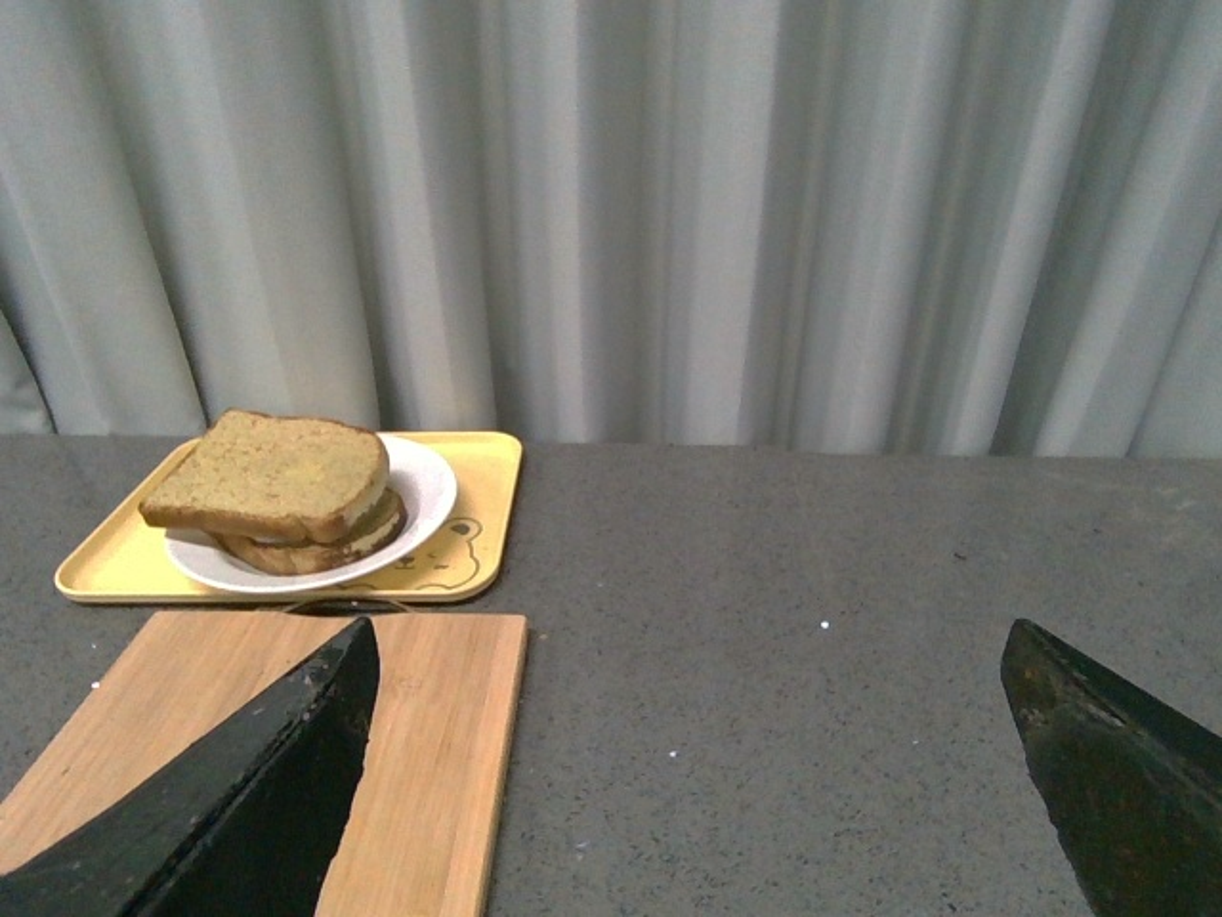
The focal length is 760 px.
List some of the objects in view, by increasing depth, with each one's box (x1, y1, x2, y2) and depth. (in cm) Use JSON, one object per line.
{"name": "wooden cutting board", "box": [0, 609, 527, 917], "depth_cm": 35.0}
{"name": "bread sandwich", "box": [139, 409, 407, 575], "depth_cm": 49.5}
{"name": "yellow tray", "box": [55, 432, 523, 606], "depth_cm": 56.2}
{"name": "white plate", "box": [166, 434, 456, 594], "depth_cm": 59.7}
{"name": "gray curtain", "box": [0, 0, 1222, 457], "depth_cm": 63.8}

